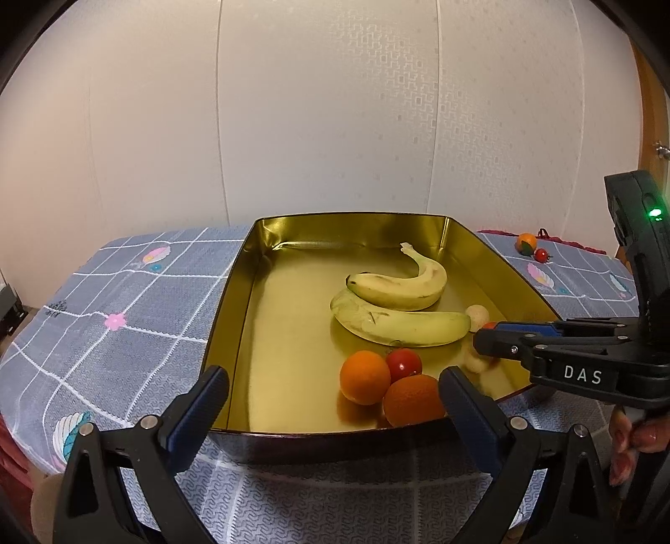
The additional distance from the camera to point (341, 119), beyond point (326, 368), is 175 mm.
The depth of point (182, 220) is 481 mm.
From the viewpoint, point (137, 197) is farther than point (481, 274) by approximately 159 mm.
